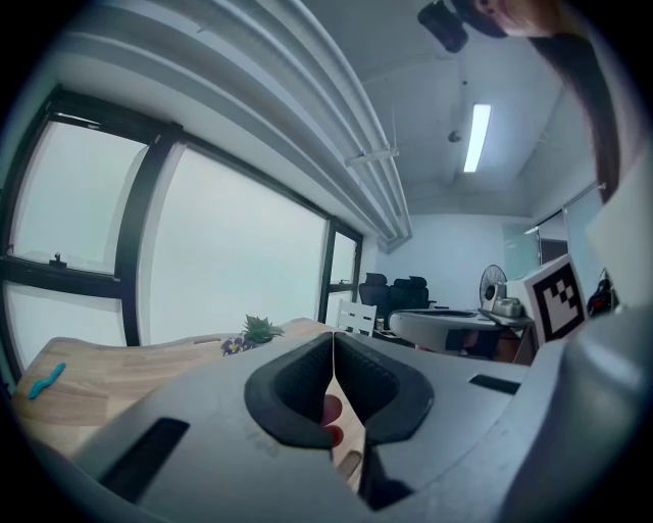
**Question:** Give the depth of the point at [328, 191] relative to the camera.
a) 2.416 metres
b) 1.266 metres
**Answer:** b

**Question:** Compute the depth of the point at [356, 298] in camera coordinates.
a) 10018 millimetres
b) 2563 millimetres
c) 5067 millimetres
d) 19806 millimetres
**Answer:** b

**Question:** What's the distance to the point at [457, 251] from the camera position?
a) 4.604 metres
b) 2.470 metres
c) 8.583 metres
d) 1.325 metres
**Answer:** b

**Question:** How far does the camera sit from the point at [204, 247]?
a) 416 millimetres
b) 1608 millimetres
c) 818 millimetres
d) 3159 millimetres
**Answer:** c

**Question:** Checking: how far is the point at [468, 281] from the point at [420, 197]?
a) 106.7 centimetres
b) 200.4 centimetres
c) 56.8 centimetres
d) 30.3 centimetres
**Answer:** b

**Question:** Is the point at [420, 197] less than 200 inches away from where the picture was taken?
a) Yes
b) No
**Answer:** a

